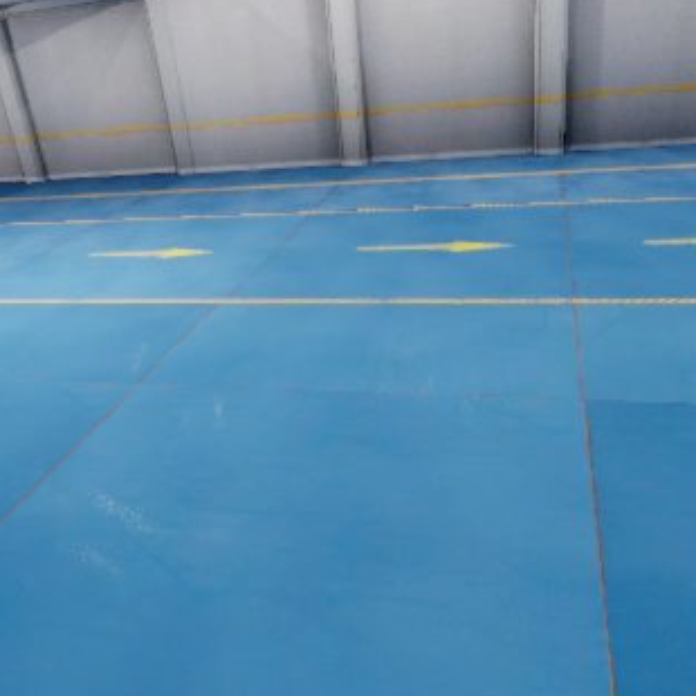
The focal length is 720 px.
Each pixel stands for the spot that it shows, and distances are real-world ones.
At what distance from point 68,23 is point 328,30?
603 cm

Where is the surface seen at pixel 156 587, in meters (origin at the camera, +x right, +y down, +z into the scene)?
(-1.16, 1.44, 4.29)

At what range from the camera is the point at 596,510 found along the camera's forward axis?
15.0ft

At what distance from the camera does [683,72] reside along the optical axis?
13.2 m

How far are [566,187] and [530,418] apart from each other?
23.7ft

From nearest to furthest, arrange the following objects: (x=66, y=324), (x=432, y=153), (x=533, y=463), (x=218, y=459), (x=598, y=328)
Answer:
(x=533, y=463) → (x=218, y=459) → (x=598, y=328) → (x=66, y=324) → (x=432, y=153)

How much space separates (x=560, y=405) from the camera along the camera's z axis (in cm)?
575

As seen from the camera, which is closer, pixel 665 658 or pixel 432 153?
pixel 665 658

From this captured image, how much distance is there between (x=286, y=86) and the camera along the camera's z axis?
1488 cm

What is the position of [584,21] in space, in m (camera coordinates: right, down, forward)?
(4.26, -5.91, 13.16)

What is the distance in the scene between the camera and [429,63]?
1406cm

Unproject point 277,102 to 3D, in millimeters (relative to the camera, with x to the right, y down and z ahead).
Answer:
(-1512, -5167, 15055)

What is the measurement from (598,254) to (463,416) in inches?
160

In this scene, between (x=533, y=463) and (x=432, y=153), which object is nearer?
(x=533, y=463)

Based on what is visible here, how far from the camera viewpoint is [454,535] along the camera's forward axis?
4.49 meters

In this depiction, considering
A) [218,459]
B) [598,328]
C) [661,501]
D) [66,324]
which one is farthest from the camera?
[66,324]

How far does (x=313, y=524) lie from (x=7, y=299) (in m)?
6.65

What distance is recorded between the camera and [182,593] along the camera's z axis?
423 centimetres

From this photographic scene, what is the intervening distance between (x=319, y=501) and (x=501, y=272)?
458 centimetres

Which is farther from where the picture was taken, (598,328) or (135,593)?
(598,328)

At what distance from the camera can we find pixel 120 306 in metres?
8.77

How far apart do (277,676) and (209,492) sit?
1721mm

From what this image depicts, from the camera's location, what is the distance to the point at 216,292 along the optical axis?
29.1ft
